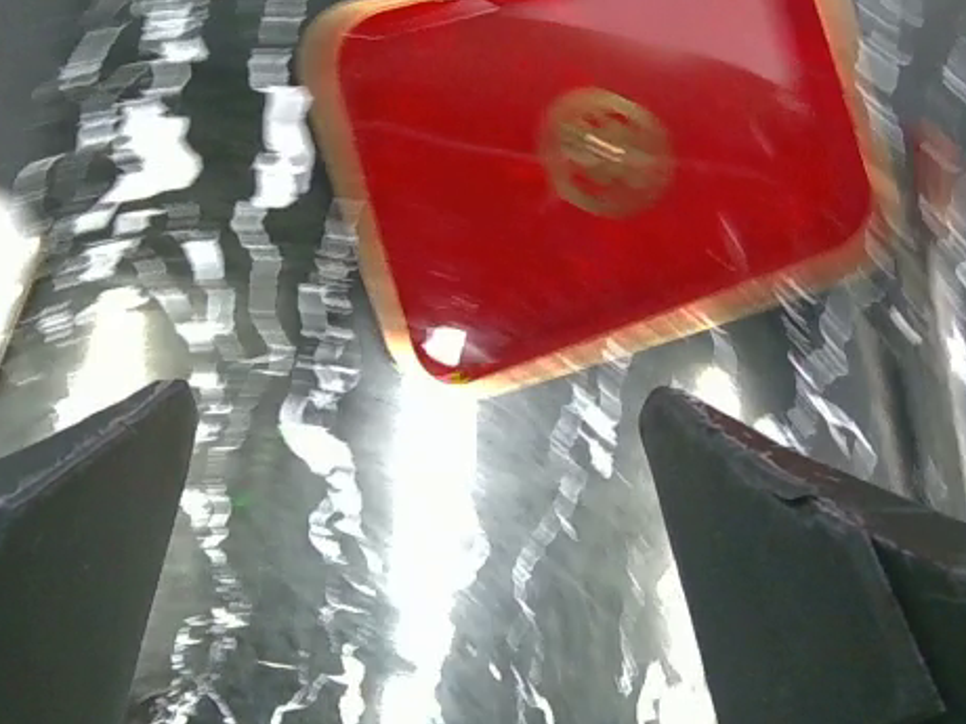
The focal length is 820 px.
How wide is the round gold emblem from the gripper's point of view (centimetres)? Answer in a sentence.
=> Edge to edge, the round gold emblem spans 6.0 centimeters.
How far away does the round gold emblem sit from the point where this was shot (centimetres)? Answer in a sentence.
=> The distance between the lens and the round gold emblem is 37.1 centimeters.
